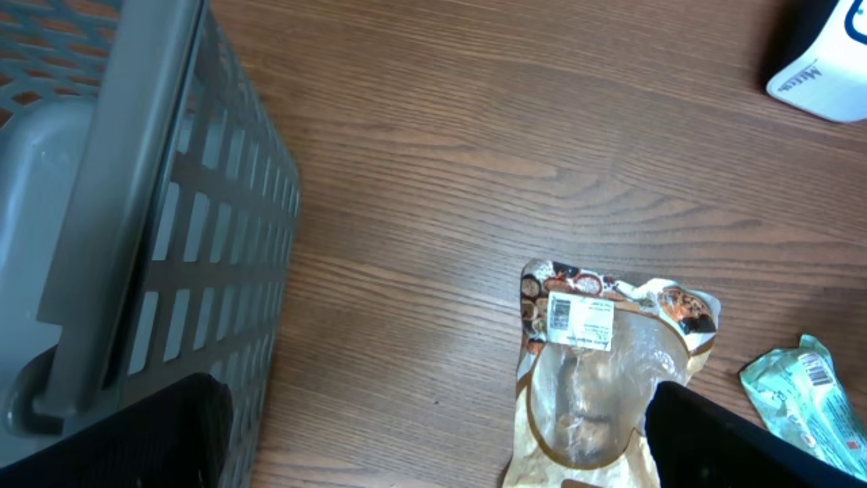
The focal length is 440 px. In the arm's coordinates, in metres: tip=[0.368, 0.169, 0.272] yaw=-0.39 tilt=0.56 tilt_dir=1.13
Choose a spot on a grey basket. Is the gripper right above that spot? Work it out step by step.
Grey basket: pixel (149, 174)
Going straight down, the gripper lands at: (423, 318)
Gap right in the image ≈ -0.070 m
Gap up in the image ≈ 0.051 m
Image right, in the arm's axes = (cos(yaw), sin(yaw)) = (cos(-0.39), sin(-0.39)) = (0.925, -0.380)
Image up, in the arm's axes = (-sin(yaw), cos(yaw)) = (0.380, 0.925)
Move = gap right × image right + gap up × image up = -0.070 × (0.925, -0.380) + 0.051 × (0.380, 0.925) = (-0.045, 0.074) m
Goal = tip + move = (0.368, 0.169) + (-0.045, 0.074) = (0.323, 0.243) m
Distance to move = √((-0.045)² + 0.074²) = 0.087 m
Lined up (within 0.02 m)? 0.087 ≥ 0.02, so no
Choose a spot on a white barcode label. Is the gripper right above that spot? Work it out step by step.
White barcode label: pixel (579, 313)
Going straight down, the gripper lands at: (423, 318)
Gap right in the image ≈ 0.119 m
Gap up in the image ≈ 0.007 m
Image right, in the arm's axes = (cos(yaw), sin(yaw)) = (cos(-0.39), sin(-0.39)) = (0.925, -0.380)
Image up, in the arm's axes = (-sin(yaw), cos(yaw)) = (0.380, 0.925)
Move = gap right × image right + gap up × image up = 0.119 × (0.925, -0.380) + 0.007 × (0.380, 0.925) = (0.113, -0.039) m
Goal = tip + move = (0.368, 0.169) + (0.113, -0.039) = (0.481, 0.130) m
Distance to move = √(0.113² + (-0.039)²) = 0.120 m
Lined up (within 0.02 m)? 0.120 ≥ 0.02, so no
